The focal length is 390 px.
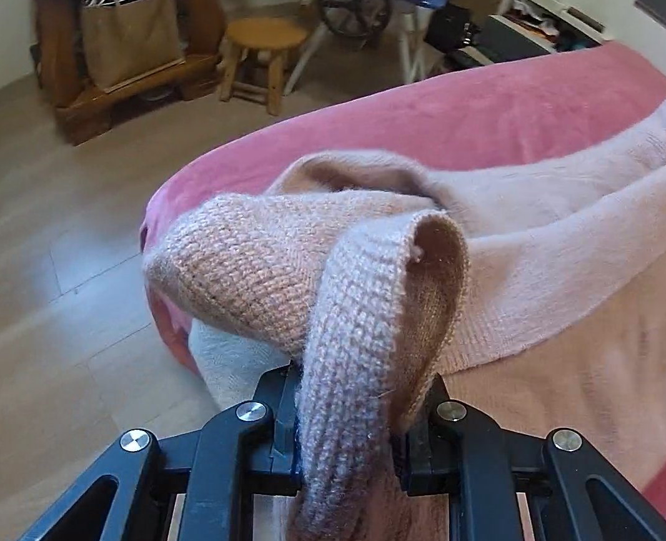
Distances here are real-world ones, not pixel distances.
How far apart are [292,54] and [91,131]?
639 millimetres

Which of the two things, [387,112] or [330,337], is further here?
[387,112]

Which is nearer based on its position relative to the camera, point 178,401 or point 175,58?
point 178,401

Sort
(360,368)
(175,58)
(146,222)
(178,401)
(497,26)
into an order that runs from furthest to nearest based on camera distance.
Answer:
(497,26)
(175,58)
(178,401)
(146,222)
(360,368)

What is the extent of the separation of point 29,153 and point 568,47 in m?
2.088

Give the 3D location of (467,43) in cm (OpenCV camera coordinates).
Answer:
(59.9, -101.0, 144.3)

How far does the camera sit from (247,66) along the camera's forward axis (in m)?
1.065

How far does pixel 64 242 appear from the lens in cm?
73.6

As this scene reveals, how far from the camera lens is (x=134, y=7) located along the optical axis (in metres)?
0.679

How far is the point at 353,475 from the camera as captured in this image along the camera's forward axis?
0.234ft

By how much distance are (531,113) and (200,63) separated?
3.000 feet

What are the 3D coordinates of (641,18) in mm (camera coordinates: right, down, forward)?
(1434, -1146, 1076)

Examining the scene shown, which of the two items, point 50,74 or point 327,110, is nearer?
point 327,110

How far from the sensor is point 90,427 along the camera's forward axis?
555 mm

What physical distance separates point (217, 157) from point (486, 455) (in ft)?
1.048

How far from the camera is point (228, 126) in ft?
3.329

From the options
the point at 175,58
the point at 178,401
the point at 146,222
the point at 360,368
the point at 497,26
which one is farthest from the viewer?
the point at 497,26

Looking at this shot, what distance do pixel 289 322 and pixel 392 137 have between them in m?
0.323

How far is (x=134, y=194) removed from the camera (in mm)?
839

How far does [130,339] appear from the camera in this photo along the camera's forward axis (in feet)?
2.166

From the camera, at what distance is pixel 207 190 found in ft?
0.983

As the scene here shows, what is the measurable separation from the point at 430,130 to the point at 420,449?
37.4cm

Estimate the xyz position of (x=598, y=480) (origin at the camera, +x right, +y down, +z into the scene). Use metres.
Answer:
(0.048, 0.041, 0.052)
